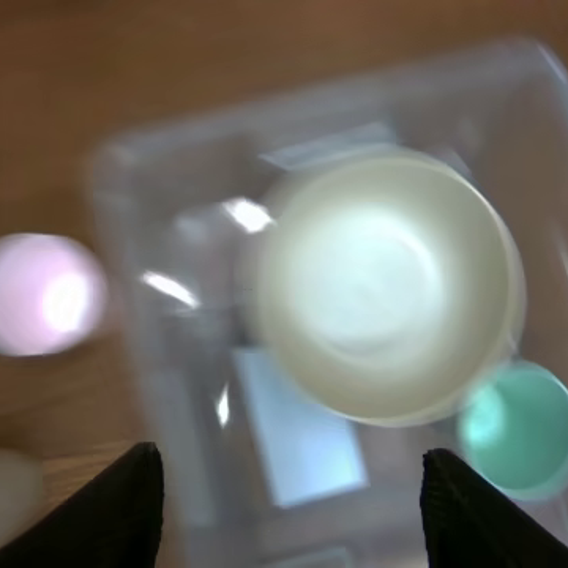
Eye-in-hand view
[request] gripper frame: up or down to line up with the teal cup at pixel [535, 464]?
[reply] down
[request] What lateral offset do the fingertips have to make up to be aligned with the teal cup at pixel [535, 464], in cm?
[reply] right by 15
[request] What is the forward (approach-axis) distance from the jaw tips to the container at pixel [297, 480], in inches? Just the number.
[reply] 8
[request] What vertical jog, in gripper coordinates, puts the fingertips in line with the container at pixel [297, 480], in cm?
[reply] down by 23
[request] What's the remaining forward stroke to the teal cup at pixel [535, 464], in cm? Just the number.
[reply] 16
